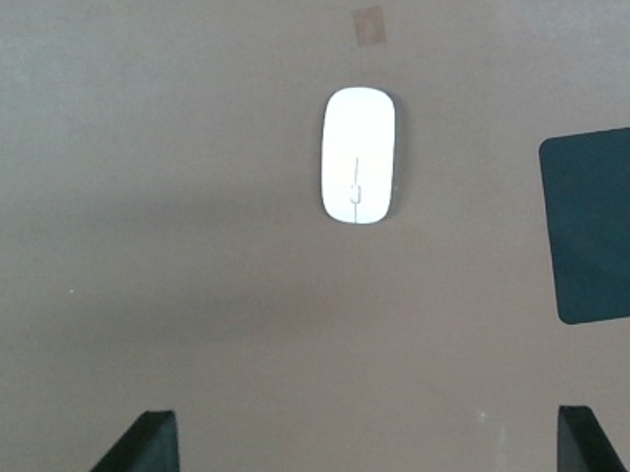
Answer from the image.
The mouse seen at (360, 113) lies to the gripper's left.
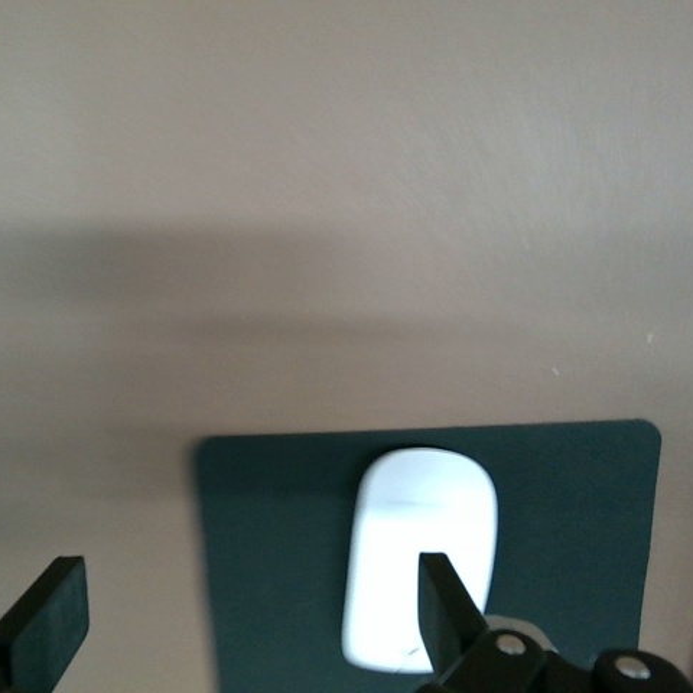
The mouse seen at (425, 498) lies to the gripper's right.
